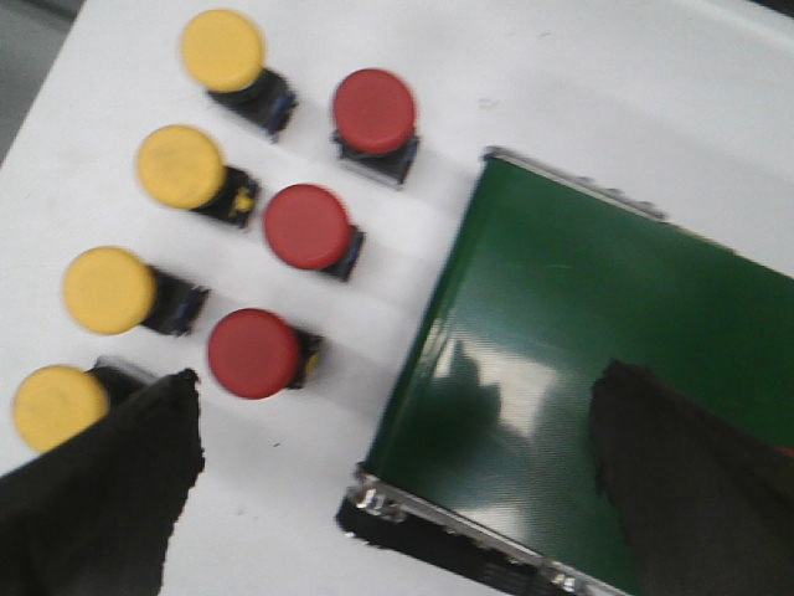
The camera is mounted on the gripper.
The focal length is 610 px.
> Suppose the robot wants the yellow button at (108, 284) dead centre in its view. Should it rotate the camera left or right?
Left.
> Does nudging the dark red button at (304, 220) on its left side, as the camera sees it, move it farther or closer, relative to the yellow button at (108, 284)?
Farther.
